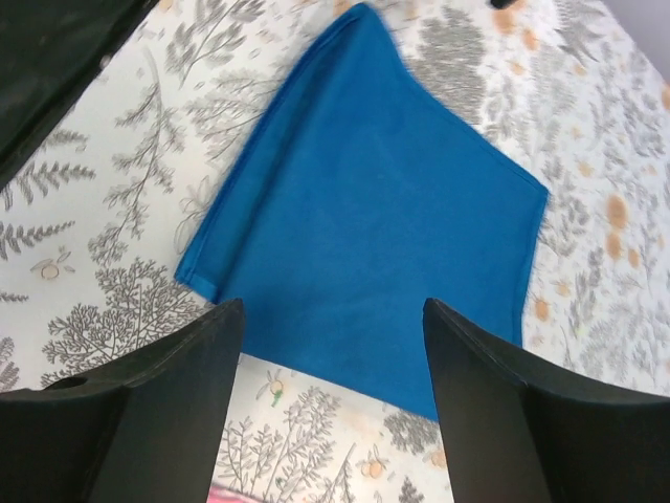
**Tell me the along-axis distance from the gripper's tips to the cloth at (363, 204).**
13.8 cm.

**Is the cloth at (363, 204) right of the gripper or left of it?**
Right.

